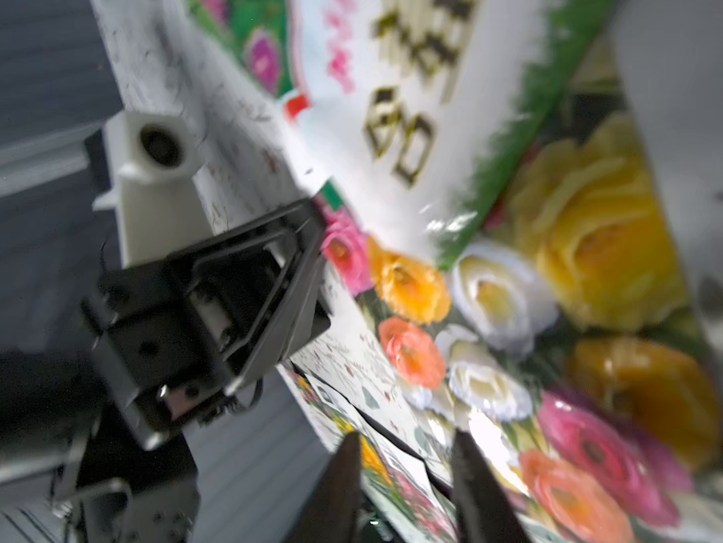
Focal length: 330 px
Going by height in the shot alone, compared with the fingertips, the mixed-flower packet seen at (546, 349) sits higher.
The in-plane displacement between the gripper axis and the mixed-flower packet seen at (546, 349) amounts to 3.2 cm right and 3.4 cm up.
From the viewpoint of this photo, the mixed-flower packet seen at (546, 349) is 8.1 cm away.
